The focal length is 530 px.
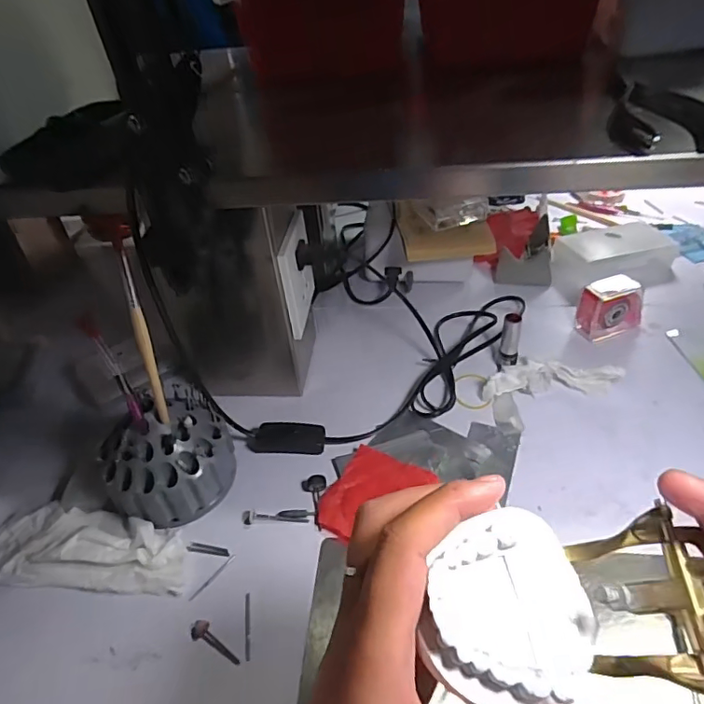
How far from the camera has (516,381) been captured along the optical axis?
0.473 m

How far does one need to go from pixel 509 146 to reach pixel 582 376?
22.6 centimetres

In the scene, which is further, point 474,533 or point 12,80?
point 12,80

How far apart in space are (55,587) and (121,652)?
7.6 centimetres

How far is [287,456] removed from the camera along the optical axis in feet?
1.495

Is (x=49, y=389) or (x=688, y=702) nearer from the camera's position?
(x=688, y=702)

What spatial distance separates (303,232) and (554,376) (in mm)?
269

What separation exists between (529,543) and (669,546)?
5.3 cm

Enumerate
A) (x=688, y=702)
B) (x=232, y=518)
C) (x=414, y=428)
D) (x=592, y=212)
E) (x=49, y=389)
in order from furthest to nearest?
(x=592, y=212) → (x=49, y=389) → (x=414, y=428) → (x=232, y=518) → (x=688, y=702)

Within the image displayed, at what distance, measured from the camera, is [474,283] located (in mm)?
639

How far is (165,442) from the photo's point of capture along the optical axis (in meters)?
0.390

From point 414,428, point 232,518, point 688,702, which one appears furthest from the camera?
point 414,428

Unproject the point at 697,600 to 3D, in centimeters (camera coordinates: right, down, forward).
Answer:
(12.9, 9.4, 19.8)

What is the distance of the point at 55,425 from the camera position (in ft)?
1.669

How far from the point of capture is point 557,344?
1.781 ft

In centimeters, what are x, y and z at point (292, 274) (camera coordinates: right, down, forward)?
(-5.0, -6.5, 44.5)

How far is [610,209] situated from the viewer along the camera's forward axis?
0.731 m

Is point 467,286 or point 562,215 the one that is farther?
point 562,215

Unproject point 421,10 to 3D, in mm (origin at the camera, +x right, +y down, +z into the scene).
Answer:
(59, -294, 463)

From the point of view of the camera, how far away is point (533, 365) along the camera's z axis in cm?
50.4

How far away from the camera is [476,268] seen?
0.648 m

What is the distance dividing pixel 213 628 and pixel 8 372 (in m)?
0.372

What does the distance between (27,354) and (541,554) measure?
55.3 cm
